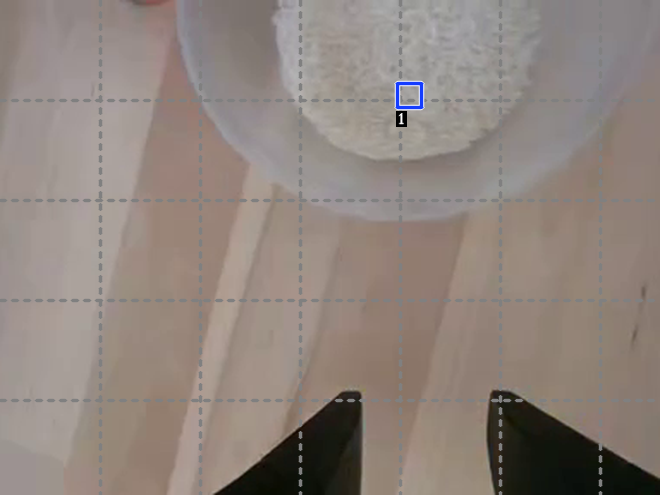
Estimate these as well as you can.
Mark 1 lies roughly 15 cm from the fingertips.
